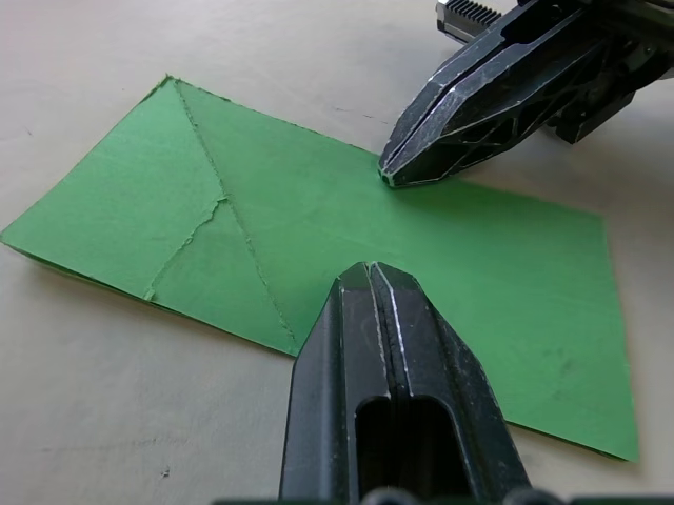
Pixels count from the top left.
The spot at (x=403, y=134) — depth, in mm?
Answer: 122 millimetres
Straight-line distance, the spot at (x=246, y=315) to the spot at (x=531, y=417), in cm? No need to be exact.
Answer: 7 centimetres
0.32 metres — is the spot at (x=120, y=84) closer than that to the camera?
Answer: yes
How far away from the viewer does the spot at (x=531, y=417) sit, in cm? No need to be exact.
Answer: 9 centimetres
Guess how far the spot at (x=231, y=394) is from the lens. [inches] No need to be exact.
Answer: 3 inches
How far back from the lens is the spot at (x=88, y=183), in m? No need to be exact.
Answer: 0.10 metres
